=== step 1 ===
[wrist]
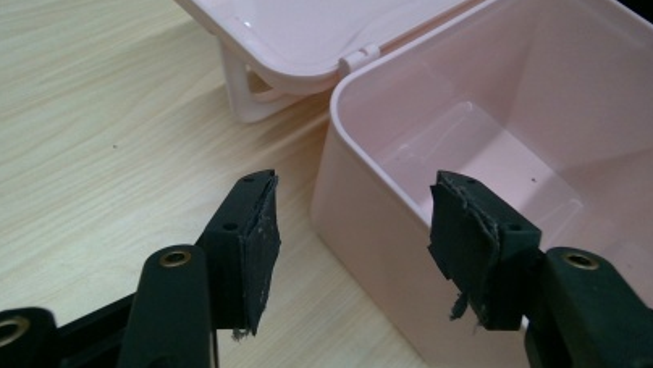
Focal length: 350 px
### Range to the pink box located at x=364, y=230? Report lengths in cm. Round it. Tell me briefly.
That's 18 cm.

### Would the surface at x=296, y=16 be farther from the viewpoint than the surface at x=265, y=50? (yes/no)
Yes.

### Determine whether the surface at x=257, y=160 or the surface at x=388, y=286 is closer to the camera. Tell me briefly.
The surface at x=388, y=286 is closer to the camera.

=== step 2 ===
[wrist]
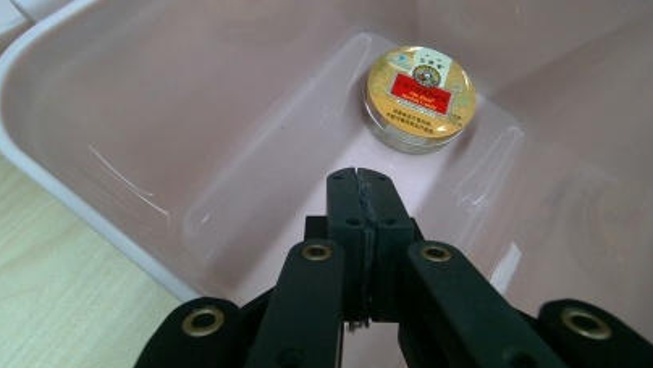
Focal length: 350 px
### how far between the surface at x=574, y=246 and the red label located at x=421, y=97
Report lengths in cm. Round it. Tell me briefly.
Looks like 13 cm.

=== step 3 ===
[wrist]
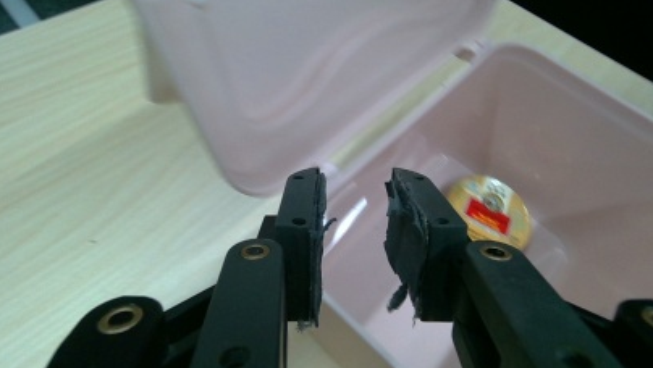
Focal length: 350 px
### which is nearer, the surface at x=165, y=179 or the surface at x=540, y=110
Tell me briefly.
It's the surface at x=540, y=110.

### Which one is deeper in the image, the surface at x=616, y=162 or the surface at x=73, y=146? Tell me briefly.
The surface at x=73, y=146 is further away.

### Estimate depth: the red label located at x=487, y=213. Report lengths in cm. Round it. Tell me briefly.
That's 28 cm.

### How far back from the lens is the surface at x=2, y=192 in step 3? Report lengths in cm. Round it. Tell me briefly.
The surface at x=2, y=192 in step 3 sits about 27 cm away.

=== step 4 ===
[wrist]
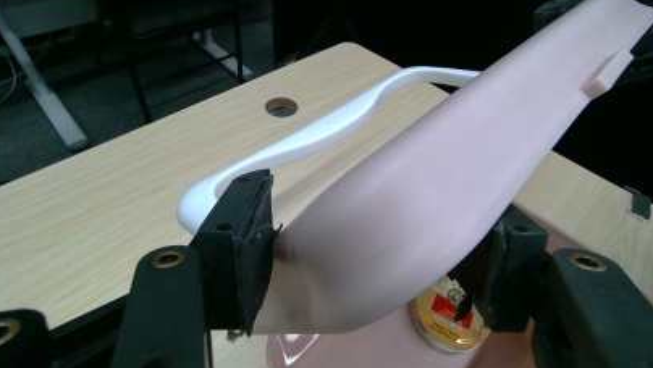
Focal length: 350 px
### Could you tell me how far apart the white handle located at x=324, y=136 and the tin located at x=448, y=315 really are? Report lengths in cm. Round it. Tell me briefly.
My estimate is 21 cm.

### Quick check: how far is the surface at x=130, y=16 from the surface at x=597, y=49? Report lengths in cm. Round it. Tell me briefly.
Best guess: 128 cm.

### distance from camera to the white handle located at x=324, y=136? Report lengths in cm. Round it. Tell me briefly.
Close to 21 cm.

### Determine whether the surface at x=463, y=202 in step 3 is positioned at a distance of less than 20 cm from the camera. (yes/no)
No.

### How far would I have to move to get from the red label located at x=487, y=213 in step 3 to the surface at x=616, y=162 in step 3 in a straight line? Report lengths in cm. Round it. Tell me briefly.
About 9 cm.

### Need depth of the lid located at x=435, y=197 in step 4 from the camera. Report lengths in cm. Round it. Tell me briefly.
Close to 7 cm.

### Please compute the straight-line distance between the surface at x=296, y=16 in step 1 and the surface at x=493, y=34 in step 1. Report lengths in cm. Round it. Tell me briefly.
Looks like 14 cm.

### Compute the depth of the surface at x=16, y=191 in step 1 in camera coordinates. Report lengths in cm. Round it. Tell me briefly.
Estimated at 24 cm.

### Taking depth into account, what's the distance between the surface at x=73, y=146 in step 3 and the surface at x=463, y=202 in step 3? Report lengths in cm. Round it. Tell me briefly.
It comes to 33 cm.

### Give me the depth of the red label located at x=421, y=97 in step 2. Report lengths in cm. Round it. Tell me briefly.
I'd estimate 21 cm.

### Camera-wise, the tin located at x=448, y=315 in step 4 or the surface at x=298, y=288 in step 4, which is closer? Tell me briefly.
The surface at x=298, y=288 in step 4 is in front.

